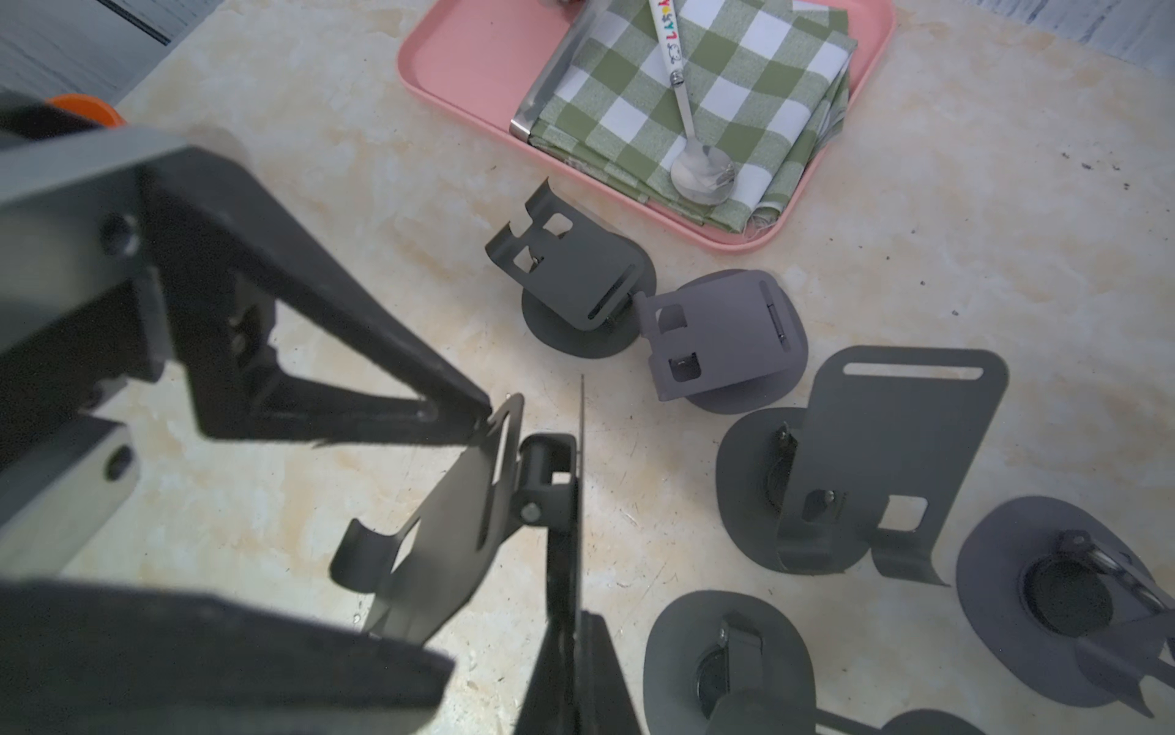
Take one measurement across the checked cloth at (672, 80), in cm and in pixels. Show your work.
Real size ~ 16.8 cm
Endpoints: (584, 45), (825, 140)
Size in pixels = sqrt((825 - 584)**2 + (140 - 45)**2) = 259 px
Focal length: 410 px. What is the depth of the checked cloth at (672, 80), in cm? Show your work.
Distance from the camera = focal length * real size / size in pixels = 410 * 16.8 / 259 = 26.6 cm
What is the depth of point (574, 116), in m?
0.270
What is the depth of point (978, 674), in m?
0.195
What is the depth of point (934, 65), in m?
0.276
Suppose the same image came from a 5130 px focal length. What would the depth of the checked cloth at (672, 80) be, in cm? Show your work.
Distance from the camera = focal length * real size / size in pixels = 5130 * 16.8 / 259 = 332.8 cm
